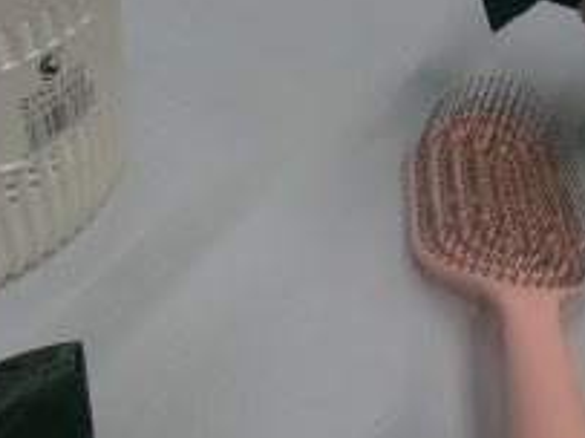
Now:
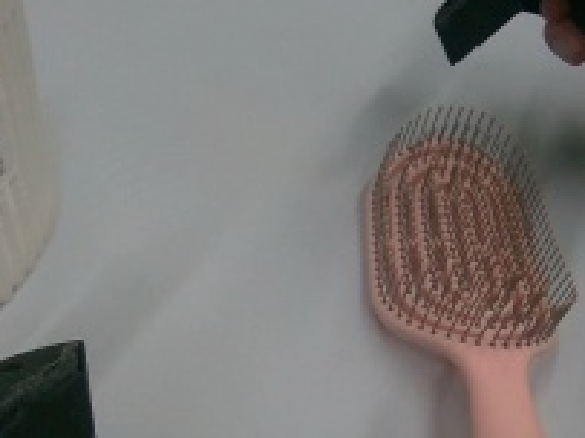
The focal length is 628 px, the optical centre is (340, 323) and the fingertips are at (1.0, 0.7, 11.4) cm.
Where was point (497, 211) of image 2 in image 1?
[532, 173]
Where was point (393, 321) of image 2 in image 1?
[433, 262]
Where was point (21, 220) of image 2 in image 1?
[102, 152]
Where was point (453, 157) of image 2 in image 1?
[492, 124]
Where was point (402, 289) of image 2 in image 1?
[442, 236]
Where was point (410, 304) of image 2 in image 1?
[450, 248]
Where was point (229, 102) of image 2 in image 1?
[281, 72]
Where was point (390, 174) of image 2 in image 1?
[432, 139]
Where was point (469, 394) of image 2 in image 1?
[503, 330]
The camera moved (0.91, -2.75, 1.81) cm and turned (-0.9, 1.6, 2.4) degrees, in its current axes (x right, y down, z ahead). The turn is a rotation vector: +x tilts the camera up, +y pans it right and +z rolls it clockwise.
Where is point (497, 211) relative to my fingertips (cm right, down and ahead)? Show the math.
Same point in image 1: (532, 173)
Lens distortion: small
Without the rotation = (532, 173) rotated by (0.9, -1.6, -2.4) degrees = (507, 156)
Shift in y = 156 - 211 = -55 px
Pixels from centre = 156 - 323 = -167 px
Depth = (focal length * move down - pixels from centre * move ahead) / shift = (628 * (-2.75) - (-167) * 1.81) / (-55) = (-1727 - (-302.27)) / (-55) = -1424.73 / (-55) = 25.9 cm
Right of the camera = (x - centre x) * depth / focal length = (497 - 340) * 25.9 / 628 = 6.5 cm
Down from the camera = (y - centre y) * depth / focal length = (211 - 323) * 25.9 / 628 = -4.6 cm
From the fingertips = (right, down, depth) - fingertips = (6.5, -4.6, 25.9) - (1.0, 0.7, 11.4) = (5.5, -5.3, 14.5) cm
Would the fingertips close on that exact spot? no
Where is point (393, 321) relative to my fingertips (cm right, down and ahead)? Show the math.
Same point in image 1: (433, 262)
Lens distortion: small
Without the rotation = (433, 262) rotated by (0.9, -1.6, -2.4) degrees = (412, 249)
Shift in y = 249 - 321 = -72 px
Pixels from centre = 249 - 323 = -74 px
Depth = (focal length * move down - pixels from centre * move ahead) / shift = (628 * (-2.75) - (-74) * 1.81) / (-72) = (-1727 - (-133.94)) / (-72) = -1593.06 / (-72) = 22.1 cm
Right of the camera = (x - centre x) * depth / focal length = (393 - 340) * 22.1 / 628 = 1.9 cm
Down from the camera = (y - centre y) * depth / focal length = (321 - 323) * 22.1 / 628 = -0.1 cm
From the fingertips = (right, down, depth) - fingertips = (1.9, -0.1, 22.1) - (1.0, 0.7, 11.4) = (0.9, -0.8, 10.7) cm
Would the fingertips close on that exact spot? no
